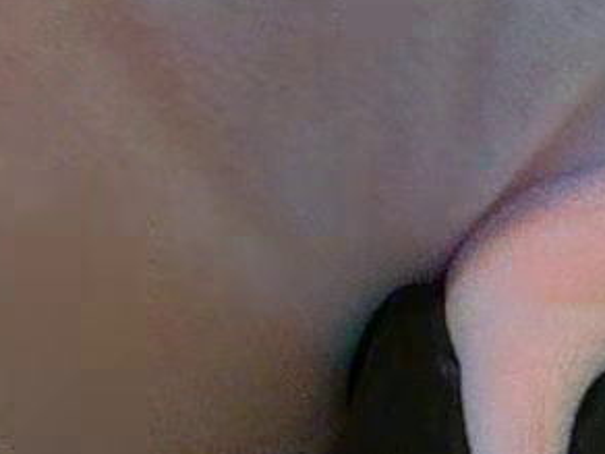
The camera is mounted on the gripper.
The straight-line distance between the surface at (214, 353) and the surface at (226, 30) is 3 cm.
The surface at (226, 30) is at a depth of 6 cm.
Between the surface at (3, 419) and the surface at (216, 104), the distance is 3 cm.
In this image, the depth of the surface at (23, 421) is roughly 6 cm.
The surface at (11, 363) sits 6 cm from the camera.
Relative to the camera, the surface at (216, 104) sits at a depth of 7 cm.
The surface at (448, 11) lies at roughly 7 cm from the camera.
